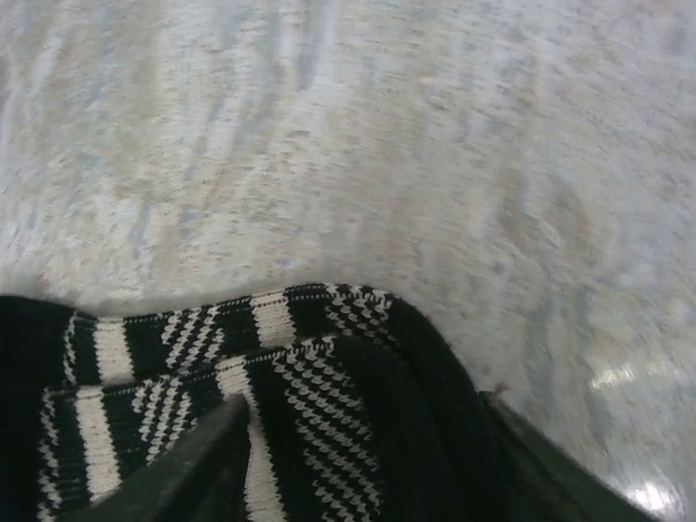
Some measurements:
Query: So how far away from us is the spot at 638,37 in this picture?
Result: 9.3 cm
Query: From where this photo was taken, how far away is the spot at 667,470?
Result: 8.7 cm
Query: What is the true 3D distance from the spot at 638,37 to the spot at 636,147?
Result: 2.5 cm
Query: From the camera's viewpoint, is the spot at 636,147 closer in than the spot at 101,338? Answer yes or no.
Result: Yes
